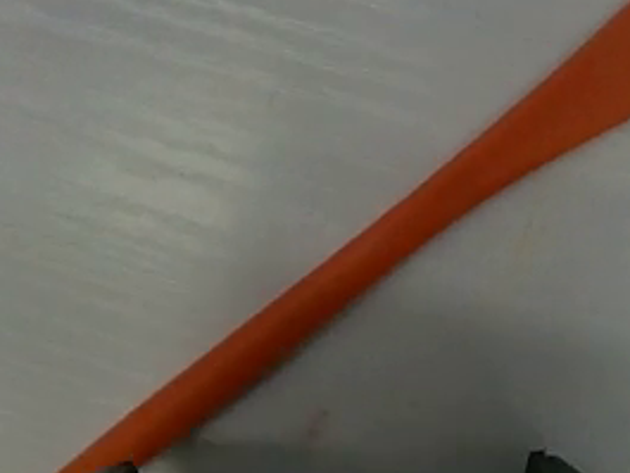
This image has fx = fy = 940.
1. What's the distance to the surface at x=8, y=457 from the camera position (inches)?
Roughly 6.4 inches.
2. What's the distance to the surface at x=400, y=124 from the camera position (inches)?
Roughly 5.2 inches.
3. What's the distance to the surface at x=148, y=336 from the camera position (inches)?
Roughly 5.9 inches.
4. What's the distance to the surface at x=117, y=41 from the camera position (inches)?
Roughly 5.4 inches.
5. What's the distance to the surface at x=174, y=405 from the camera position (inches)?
Roughly 6.0 inches.
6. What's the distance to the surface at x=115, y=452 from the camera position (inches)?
Roughly 6.2 inches.
